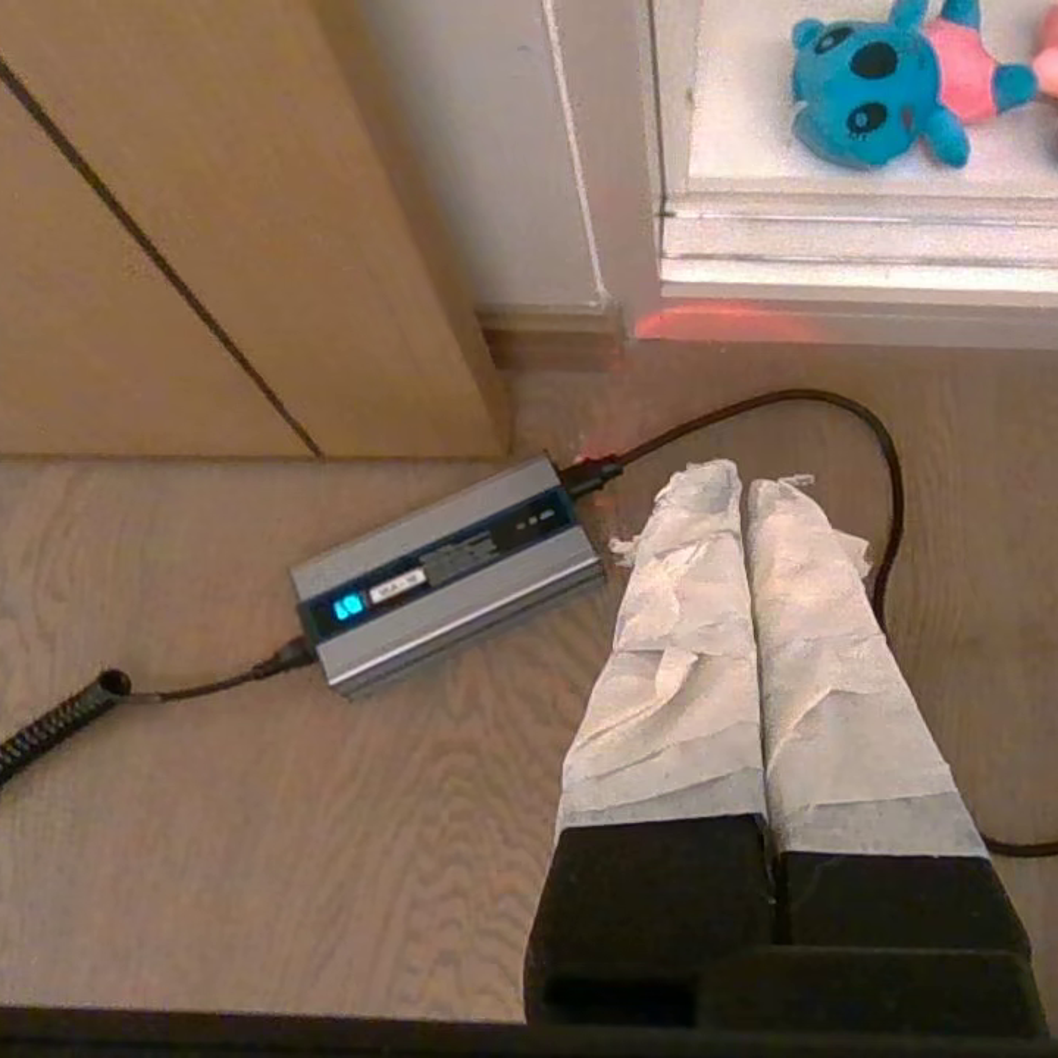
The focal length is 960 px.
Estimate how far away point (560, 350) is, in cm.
86.0
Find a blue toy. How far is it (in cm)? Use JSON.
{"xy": [897, 78], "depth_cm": 76.1}
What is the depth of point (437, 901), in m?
0.711
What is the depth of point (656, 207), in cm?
74.2
